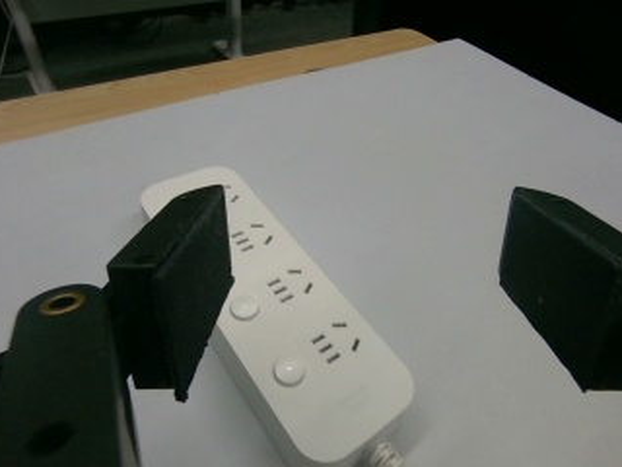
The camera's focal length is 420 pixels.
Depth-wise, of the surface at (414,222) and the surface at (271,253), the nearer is the surface at (271,253).
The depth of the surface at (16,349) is 6.3 centimeters.
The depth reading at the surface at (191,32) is 215.8 centimeters.
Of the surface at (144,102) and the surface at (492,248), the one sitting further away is the surface at (144,102).
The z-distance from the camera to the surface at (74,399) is 5.4 centimeters.
